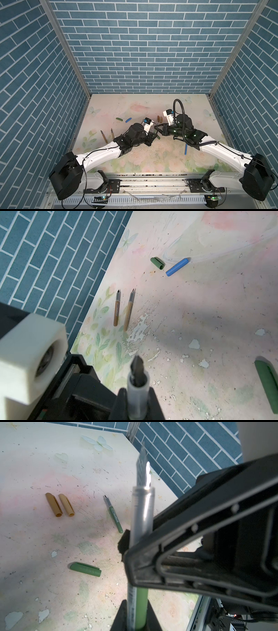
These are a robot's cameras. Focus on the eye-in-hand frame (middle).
Operator: Sideways move to line up with the green pen cap at pixel (270, 389), please.
1: 0.172 m to the left
2: 0.172 m to the right
Robot: 2: 0.172 m to the right
Operator: For alignment with the dark nib at pixel (138, 367), what lateral step should the arm take?
Robot: 0.003 m to the right
Operator: With 0.047 m more along my pointing direction, would I still be short of the green pen cap at pixel (270, 389)?
1: Yes
2: No
Robot: 1: Yes
Operator: Should the arm shift up or down, in the image from its camera, to be aimed at the dark nib at pixel (138, 367)?
1: down
2: up
Robot: 2: up
